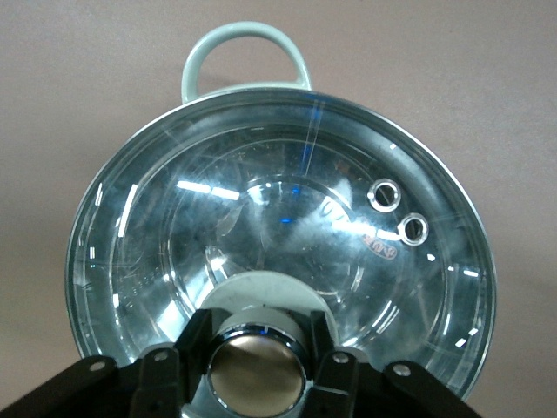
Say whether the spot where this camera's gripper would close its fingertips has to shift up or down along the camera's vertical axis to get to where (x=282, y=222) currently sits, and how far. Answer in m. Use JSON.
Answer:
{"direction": "up", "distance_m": 0.056}

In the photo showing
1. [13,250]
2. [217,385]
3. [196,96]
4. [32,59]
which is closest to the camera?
[217,385]

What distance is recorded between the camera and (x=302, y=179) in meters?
0.22

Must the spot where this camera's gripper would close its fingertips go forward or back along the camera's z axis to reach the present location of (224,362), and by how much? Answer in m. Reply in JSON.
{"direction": "back", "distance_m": 0.031}

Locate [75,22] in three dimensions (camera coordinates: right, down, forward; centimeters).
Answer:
(-18.3, -17.0, 29.8)

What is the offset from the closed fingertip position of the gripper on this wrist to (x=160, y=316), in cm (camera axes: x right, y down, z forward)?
(-6.9, 0.6, 5.6)

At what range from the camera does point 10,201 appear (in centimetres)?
33.7

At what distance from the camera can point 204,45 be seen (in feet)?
0.57

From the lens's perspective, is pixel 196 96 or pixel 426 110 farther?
pixel 426 110

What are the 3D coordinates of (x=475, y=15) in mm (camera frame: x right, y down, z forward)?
(157, -159, 270)

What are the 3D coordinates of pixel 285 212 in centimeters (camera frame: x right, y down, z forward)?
(0.3, 0.0, 23.2)

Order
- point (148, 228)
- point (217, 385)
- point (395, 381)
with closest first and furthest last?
point (395, 381), point (217, 385), point (148, 228)

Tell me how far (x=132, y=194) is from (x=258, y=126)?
0.08 m

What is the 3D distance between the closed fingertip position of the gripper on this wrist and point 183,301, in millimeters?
86

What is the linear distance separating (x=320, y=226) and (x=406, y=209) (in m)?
0.06

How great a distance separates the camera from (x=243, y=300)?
154mm

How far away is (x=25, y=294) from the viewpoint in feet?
1.17

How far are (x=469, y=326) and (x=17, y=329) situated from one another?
43.7 cm

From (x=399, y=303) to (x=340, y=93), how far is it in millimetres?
179

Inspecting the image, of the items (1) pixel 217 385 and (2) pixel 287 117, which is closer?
(1) pixel 217 385

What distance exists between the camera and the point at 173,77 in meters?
0.30

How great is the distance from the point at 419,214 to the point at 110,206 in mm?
170

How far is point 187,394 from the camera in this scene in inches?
4.73

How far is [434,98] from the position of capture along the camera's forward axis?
0.28m

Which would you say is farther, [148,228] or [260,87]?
[148,228]

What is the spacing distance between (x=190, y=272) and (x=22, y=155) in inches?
9.11

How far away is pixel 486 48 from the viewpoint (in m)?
0.27
